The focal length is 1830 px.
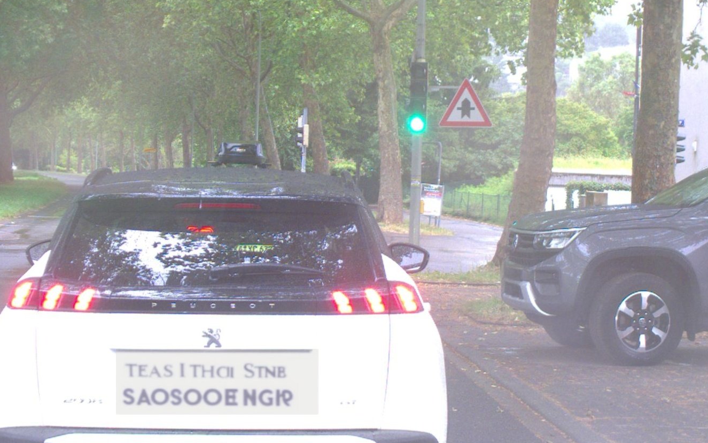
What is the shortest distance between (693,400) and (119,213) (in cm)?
729

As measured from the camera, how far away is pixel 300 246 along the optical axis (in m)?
6.37

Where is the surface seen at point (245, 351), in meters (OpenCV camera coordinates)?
(-0.37, 0.45, 6.32)

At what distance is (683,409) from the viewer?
12.5m

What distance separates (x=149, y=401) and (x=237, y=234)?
679 mm

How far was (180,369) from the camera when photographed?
637 centimetres

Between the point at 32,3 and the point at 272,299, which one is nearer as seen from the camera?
the point at 272,299

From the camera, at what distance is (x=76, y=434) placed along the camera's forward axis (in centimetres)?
636

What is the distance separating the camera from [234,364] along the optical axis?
632cm

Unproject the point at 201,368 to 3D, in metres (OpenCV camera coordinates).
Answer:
(-0.53, 0.51, 6.35)

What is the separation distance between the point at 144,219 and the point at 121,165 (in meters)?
0.22

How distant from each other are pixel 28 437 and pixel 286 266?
1081 millimetres

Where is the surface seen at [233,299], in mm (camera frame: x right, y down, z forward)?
(-419, 267, 6338)

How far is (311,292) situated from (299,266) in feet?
0.33

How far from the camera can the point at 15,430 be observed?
6.41 m

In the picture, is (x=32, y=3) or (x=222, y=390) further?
(x=32, y=3)

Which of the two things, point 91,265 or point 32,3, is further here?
point 32,3

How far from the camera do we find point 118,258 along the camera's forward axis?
646 cm

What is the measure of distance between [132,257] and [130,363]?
14.6 inches

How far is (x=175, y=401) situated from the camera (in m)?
6.29

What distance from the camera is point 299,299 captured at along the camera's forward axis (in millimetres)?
6363
